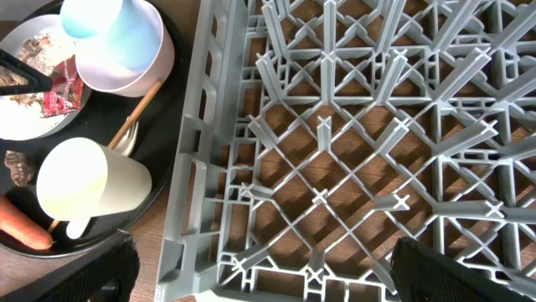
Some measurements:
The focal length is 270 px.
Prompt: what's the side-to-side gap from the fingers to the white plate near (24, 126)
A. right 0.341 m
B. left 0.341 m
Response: B.

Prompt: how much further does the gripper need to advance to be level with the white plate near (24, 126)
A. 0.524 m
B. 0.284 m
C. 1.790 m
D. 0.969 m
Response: B.

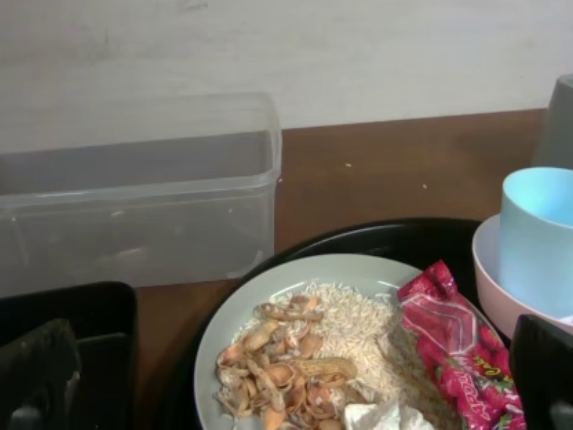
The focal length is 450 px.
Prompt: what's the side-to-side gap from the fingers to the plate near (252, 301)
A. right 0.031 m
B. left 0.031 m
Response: B.

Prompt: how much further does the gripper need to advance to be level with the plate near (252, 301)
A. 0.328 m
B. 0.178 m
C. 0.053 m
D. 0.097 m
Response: B.

